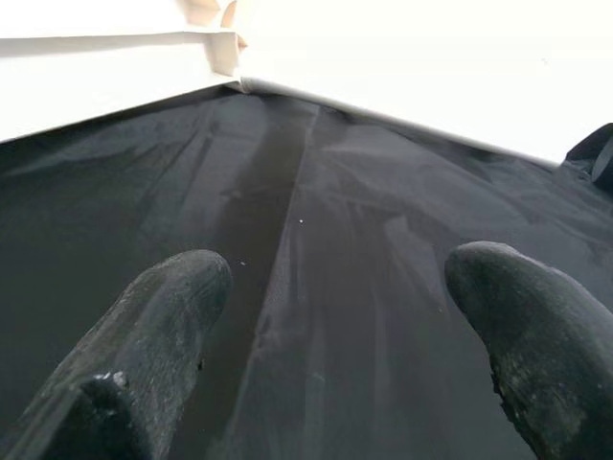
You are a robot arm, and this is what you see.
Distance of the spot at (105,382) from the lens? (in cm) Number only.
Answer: 5.7
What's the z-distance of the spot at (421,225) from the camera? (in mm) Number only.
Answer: 309
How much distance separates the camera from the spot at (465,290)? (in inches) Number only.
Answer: 3.7
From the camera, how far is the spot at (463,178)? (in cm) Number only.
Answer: 39.1
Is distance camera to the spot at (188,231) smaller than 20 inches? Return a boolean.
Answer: True
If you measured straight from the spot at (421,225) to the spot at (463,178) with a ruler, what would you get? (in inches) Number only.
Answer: 4.5
